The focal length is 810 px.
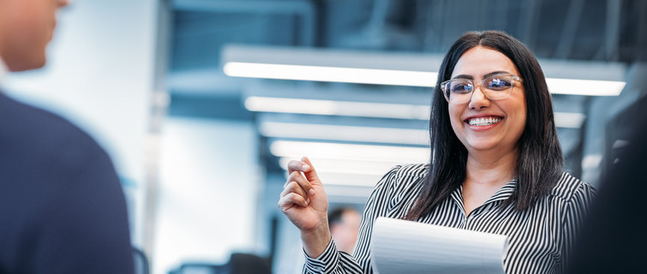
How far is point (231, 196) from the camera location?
12.6 m

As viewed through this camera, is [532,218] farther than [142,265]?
No

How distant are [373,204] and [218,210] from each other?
10.6 m

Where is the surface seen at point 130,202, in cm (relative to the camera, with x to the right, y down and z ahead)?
(-22, 8, 93)

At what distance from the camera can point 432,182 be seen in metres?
2.00

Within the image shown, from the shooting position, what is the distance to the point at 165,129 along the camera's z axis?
516 inches

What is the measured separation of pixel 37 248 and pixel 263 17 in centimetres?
1132

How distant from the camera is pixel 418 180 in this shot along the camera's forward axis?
2076 millimetres

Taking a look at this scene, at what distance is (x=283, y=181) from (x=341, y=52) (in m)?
12.7

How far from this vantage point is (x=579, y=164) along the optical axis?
500 centimetres

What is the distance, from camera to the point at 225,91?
1344 centimetres

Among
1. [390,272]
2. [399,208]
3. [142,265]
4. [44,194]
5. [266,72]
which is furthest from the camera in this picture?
[266,72]

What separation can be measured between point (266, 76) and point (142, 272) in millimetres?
3621

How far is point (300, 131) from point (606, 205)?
27.0 feet

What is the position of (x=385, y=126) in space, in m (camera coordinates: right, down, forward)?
(0.70, -0.12, 9.20)

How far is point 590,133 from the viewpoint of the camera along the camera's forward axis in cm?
501

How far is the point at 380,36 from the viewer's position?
9641 mm

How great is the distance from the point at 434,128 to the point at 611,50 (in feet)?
15.4

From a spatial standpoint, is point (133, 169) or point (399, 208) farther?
point (133, 169)

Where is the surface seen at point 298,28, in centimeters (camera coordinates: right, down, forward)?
(-36, -159, 1187)

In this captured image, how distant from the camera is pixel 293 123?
8875 millimetres

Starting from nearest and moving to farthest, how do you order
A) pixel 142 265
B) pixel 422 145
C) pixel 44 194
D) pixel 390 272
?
1. pixel 44 194
2. pixel 390 272
3. pixel 142 265
4. pixel 422 145

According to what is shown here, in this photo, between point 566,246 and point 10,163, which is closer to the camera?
point 10,163
